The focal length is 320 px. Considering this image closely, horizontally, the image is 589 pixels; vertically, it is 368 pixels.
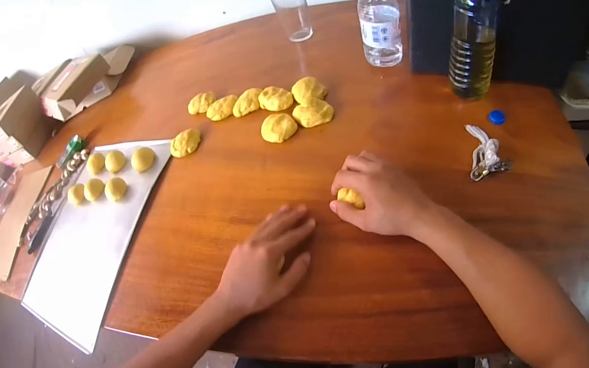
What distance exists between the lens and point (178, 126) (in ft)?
2.175

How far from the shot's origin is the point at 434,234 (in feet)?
1.107

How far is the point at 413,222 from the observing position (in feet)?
1.150

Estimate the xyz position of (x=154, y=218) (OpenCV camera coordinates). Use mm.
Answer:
(-249, 57, 525)

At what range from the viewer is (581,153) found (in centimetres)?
37.8

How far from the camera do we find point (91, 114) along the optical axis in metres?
0.880

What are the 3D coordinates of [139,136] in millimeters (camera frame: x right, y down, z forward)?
(-369, -121, 690)

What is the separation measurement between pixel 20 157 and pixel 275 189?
1105mm

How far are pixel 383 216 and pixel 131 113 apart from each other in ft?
2.381

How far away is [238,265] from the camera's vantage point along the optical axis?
373mm

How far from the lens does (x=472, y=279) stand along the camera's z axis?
0.303 metres

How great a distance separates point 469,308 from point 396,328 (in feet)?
0.310

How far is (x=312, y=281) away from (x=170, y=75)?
2.348ft

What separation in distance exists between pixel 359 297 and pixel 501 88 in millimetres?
498

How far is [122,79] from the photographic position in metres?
0.938

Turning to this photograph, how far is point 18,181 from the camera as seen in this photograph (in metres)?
0.857

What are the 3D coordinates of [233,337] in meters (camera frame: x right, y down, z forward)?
(-0.080, 0.193, 0.367)
